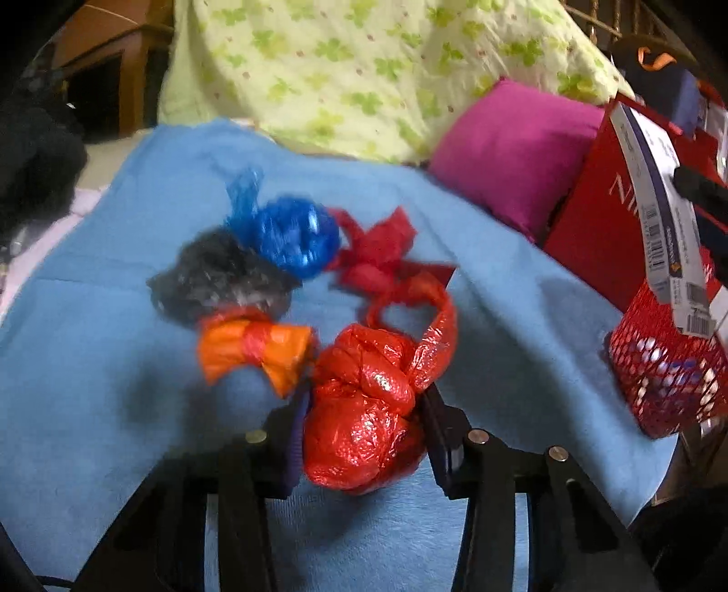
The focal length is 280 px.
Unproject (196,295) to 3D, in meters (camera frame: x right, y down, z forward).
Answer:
(-0.101, -0.010, 0.148)

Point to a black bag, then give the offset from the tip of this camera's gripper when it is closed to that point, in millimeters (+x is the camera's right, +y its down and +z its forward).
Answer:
(217, 278), offset (-90, -56, 25)

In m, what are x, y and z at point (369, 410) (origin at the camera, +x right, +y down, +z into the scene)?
(0.002, 0.036, 0.097)

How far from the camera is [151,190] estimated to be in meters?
0.325

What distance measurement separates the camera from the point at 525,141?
0.375m

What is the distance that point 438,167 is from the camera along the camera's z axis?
1.949ft

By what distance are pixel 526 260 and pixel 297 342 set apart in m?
0.355

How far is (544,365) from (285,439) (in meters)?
0.217

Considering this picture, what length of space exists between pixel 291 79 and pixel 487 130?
0.595 m

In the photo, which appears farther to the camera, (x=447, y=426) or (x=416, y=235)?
(x=416, y=235)

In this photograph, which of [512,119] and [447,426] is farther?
[512,119]

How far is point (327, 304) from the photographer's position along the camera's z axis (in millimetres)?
209

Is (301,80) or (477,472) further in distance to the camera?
(301,80)

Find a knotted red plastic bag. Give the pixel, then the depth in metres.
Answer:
(365, 410), 0.097 metres

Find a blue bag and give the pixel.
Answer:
[291, 237]

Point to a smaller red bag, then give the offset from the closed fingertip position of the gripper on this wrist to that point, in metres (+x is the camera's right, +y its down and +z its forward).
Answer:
(373, 255), offset (0.009, -0.080, 0.092)

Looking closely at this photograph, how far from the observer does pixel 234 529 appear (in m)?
0.042

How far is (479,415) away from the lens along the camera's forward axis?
157mm

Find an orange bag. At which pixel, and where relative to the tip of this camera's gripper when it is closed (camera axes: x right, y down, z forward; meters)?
[254,351], offset (-0.060, -0.013, 0.017)

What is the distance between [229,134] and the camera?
0.438 m

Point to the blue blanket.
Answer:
(91, 363)

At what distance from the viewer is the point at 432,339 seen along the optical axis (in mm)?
124

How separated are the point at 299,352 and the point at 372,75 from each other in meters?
0.953
